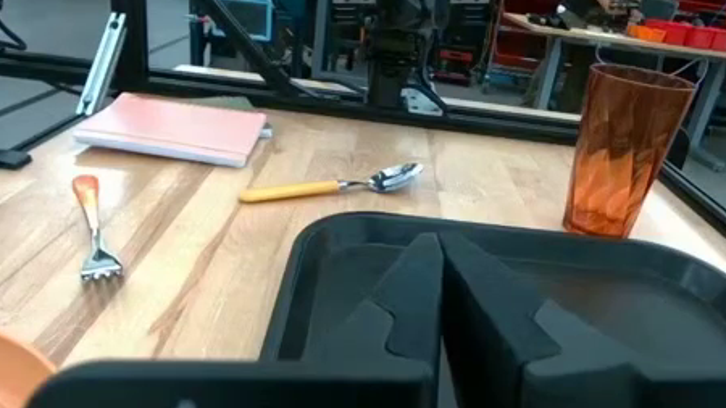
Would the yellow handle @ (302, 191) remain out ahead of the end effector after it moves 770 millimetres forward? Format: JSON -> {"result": false}
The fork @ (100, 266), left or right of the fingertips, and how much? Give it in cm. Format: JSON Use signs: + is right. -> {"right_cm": -21}
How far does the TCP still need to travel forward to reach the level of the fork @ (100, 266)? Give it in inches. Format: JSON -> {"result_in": 8}
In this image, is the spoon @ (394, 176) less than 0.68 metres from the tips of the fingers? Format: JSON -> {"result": true}
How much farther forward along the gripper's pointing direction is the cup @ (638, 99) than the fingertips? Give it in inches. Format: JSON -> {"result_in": 13}
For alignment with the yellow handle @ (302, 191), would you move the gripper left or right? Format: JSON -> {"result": "left"}
